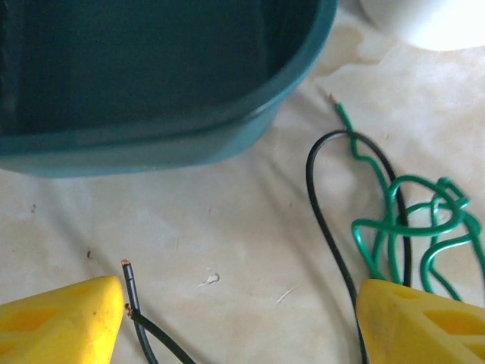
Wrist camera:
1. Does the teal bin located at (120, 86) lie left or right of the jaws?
left
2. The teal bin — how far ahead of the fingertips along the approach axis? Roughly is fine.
87 mm
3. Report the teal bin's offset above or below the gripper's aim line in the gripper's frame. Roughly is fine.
up: 50 mm
